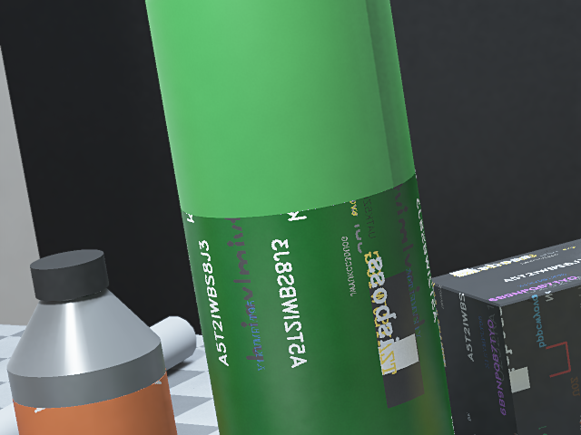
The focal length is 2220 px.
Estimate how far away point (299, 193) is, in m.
0.780
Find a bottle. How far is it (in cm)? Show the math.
Location: (86, 357)
Edges: (8, 363), (158, 336)
Apparent span = √((158 − 8)² + (363 − 336)²) = 152 px
Physical span ≈ 6.1 cm
Distance = focal length × physical span / apparent span = 2220 × 6.1 / 152 = 89.1 cm
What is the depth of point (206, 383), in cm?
116.1
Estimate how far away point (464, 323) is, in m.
0.943
